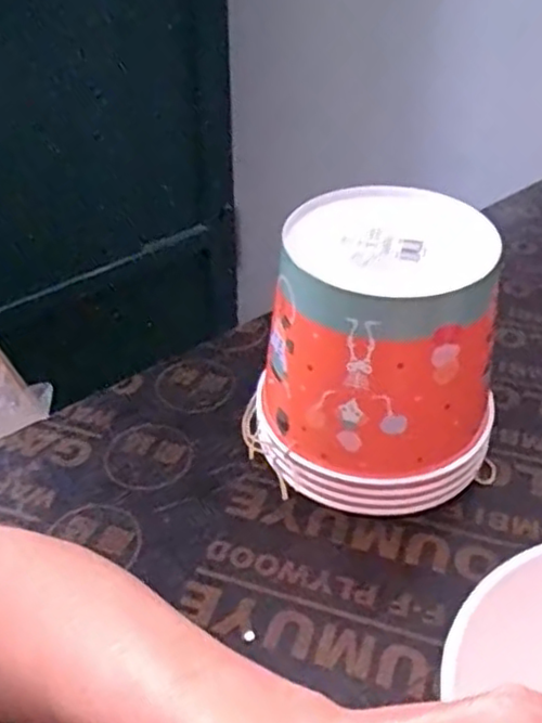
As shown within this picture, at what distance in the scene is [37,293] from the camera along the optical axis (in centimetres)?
138.6

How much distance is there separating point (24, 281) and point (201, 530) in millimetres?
983

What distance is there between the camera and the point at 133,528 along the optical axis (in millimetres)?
484

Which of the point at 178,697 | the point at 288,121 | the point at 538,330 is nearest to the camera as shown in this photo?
the point at 178,697

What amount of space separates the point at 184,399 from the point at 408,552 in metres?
0.212

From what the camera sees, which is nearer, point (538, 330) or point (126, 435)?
point (126, 435)

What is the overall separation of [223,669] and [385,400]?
216 mm

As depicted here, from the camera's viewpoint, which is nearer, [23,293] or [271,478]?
[271,478]

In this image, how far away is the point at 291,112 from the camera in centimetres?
156.8

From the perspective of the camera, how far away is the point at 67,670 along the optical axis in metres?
0.272

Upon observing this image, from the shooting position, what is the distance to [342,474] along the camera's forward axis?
47.9 cm

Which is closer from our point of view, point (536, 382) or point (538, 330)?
point (536, 382)

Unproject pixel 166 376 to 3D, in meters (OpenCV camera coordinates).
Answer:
(-0.086, 0.012, 0.600)

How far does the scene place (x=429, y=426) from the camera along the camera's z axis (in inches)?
17.84

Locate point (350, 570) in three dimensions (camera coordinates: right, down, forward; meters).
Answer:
(0.049, 0.130, 0.456)

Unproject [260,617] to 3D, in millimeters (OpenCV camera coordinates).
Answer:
(-6, 149, 428)

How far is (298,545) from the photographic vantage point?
471mm

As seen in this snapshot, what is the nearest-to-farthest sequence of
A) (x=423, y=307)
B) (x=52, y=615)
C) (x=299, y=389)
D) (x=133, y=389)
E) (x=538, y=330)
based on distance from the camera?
(x=52, y=615) → (x=423, y=307) → (x=299, y=389) → (x=133, y=389) → (x=538, y=330)

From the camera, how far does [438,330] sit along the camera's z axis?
41.4cm

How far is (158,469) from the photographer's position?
52.6 centimetres

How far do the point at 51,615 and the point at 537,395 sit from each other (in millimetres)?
428

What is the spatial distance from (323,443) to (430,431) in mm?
68

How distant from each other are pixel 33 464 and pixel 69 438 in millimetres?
33
